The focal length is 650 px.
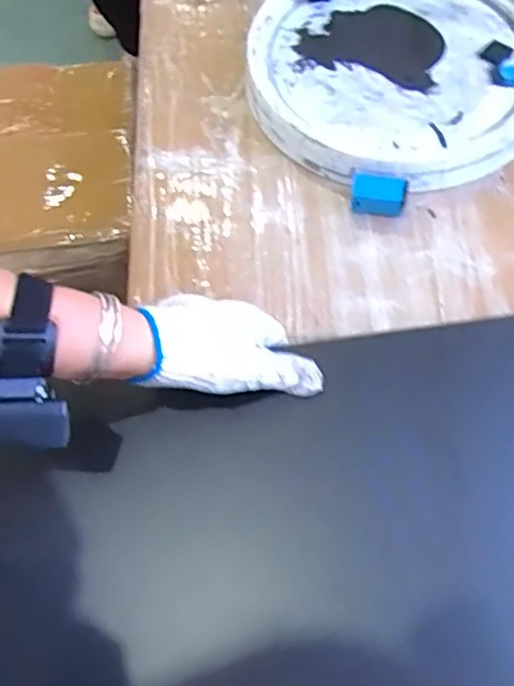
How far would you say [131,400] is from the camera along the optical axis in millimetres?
490

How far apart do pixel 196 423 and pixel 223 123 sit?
0.316 meters

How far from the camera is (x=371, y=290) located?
55.6 cm

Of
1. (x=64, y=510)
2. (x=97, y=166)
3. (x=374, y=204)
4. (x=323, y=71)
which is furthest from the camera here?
(x=97, y=166)

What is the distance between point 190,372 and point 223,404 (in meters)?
0.072

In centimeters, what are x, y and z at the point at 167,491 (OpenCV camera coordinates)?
(-6.3, 10.5, 48.3)

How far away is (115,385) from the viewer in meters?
0.487

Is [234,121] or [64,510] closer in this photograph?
[64,510]

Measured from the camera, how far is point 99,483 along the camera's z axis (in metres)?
0.480

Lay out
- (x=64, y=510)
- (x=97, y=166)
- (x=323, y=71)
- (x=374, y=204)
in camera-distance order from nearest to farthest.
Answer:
(x=64, y=510)
(x=374, y=204)
(x=323, y=71)
(x=97, y=166)

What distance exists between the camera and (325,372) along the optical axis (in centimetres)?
48.6

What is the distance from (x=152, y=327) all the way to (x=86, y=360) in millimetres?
45

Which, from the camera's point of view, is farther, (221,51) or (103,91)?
(103,91)

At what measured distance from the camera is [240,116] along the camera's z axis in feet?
2.116

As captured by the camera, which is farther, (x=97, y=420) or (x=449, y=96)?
(x=449, y=96)

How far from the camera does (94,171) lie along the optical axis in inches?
32.71

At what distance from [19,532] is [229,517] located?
0.142 m

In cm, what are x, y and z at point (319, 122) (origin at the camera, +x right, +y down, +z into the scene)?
(6.0, -21.1, 61.1)

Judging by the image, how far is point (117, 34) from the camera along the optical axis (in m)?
1.792

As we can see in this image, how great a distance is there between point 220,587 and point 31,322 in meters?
0.224

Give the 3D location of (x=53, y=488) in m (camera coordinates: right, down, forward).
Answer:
(-0.141, 0.100, 0.477)

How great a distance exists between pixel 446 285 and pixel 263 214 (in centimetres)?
17.5

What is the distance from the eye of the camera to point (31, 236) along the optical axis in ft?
2.600
